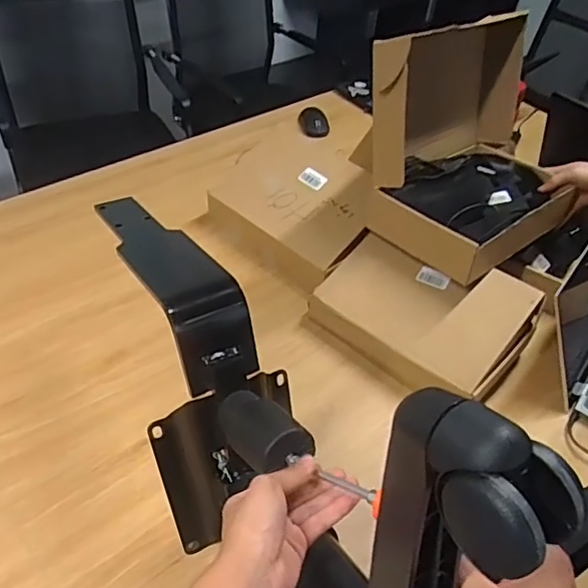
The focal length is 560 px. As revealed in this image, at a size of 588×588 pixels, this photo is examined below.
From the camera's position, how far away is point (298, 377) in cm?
89.8

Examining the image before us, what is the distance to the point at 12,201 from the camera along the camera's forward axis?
3.693ft

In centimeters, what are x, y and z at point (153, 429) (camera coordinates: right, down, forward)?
(-14.4, 13.9, 57.1)

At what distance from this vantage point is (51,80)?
7.022 feet

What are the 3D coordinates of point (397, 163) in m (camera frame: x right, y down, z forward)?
(0.155, -0.193, 0.862)

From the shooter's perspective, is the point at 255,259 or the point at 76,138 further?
the point at 76,138

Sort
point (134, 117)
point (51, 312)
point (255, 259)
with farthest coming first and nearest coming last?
point (134, 117), point (255, 259), point (51, 312)

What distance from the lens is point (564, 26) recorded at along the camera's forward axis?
7.476 feet

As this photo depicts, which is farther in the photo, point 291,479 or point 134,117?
point 134,117

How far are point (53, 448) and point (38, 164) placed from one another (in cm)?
181.6

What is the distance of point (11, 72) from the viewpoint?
209.2cm

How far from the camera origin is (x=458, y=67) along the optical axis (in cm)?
103.8

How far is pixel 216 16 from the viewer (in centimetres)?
239.6

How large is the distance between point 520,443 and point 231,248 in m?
0.910

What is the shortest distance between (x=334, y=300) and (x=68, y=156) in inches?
69.49

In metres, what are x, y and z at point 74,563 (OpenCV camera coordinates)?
(-0.261, 0.320, 0.649)

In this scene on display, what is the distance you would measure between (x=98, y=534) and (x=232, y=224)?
63.2 cm

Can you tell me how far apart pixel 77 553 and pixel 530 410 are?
68.5 centimetres

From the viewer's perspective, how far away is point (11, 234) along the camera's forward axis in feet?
3.605

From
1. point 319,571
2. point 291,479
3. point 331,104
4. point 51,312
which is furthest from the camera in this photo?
point 331,104

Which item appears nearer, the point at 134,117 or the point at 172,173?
the point at 172,173

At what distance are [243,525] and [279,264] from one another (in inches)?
27.76

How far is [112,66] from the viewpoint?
2132 millimetres
